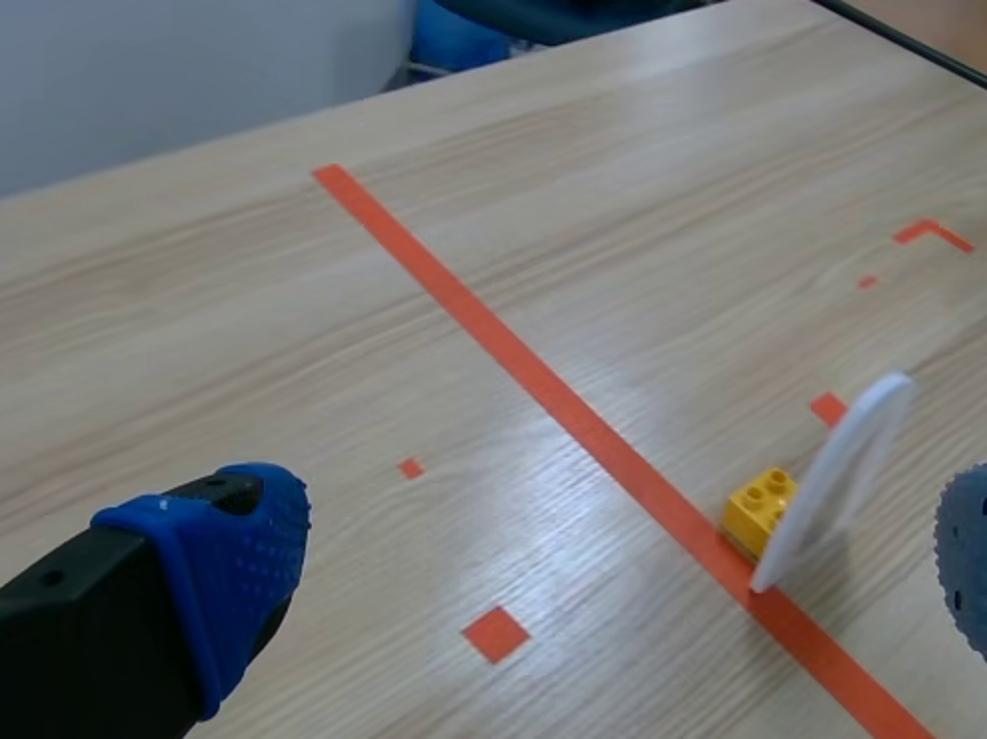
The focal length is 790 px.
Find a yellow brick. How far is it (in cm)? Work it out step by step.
Position in the image: (762, 506)
Edge pixels: (734, 546), (775, 468)
Span in the image = sqrt((775 - 734)^2 + (546 - 468)^2) = 88 px
True span ≈ 3.9 cm
Depth = focal length * true span / span in the image = 790 * 3.9 / 88 = 35.0 cm
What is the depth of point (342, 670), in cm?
29.7
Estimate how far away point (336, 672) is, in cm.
29.6
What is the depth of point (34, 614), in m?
0.07
